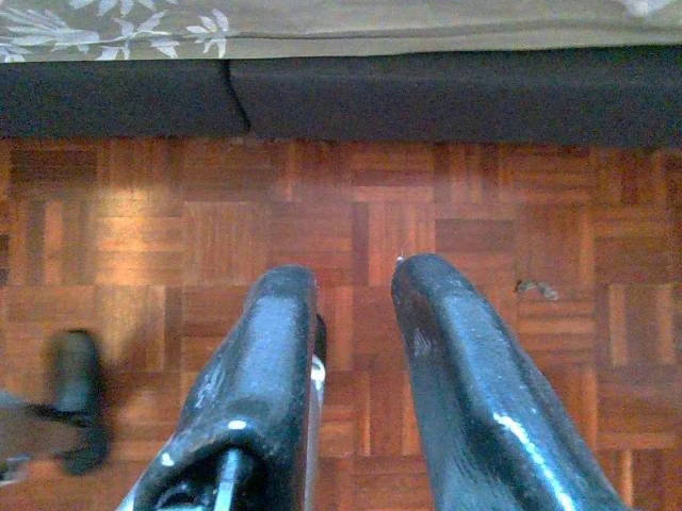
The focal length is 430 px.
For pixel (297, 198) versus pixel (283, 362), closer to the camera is pixel (283, 362).
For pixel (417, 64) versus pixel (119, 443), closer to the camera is pixel (417, 64).
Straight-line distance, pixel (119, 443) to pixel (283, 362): 30.5 inches.
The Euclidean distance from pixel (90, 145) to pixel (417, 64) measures 21.5 inches.
